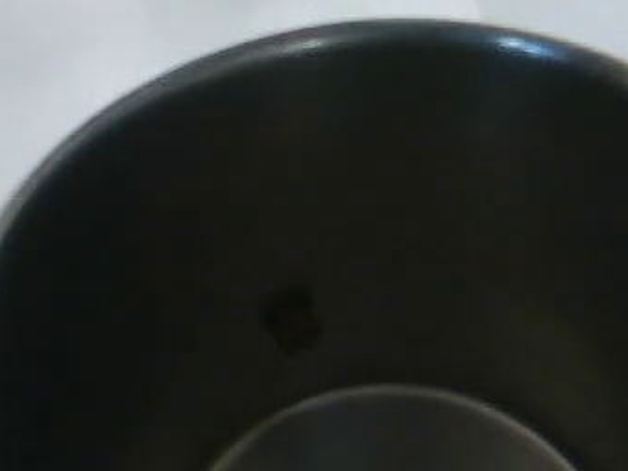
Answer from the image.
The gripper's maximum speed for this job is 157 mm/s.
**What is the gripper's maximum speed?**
The gripper's maximum speed is 157 mm/s.

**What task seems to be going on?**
Unclear from this view

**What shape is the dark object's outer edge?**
Curved, like part of a circle

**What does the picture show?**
A blurry close-up of a dark, round-rimmed object with a smaller round grey area at the bottom, against a pale background.

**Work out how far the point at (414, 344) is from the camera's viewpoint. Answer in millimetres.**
143

